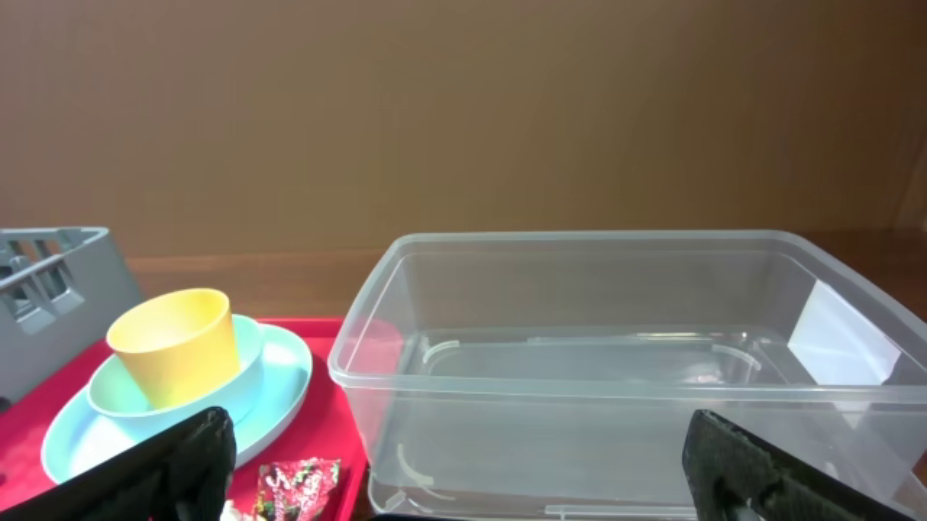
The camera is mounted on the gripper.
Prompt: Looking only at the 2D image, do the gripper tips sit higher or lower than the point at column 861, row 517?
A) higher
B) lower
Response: A)

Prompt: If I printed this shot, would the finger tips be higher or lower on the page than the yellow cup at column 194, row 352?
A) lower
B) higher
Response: A)

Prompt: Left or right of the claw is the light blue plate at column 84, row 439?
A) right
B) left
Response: B)

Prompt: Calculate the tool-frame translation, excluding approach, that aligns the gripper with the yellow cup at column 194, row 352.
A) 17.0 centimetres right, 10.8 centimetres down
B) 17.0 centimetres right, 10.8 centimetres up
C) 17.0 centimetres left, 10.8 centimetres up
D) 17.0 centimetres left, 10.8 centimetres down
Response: D)

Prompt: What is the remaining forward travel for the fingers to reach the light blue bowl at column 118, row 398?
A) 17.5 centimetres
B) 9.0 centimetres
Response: A)

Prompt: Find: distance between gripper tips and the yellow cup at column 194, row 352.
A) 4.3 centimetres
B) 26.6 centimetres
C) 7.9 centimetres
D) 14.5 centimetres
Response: B)

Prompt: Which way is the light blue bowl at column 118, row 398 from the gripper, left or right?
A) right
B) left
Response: B)

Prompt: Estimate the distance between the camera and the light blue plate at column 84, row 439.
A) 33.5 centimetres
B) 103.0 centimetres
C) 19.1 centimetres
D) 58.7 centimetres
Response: A)

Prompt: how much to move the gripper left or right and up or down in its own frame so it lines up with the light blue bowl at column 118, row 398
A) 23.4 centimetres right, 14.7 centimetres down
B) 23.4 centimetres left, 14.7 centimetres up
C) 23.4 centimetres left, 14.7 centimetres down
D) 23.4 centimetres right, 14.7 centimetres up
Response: C)

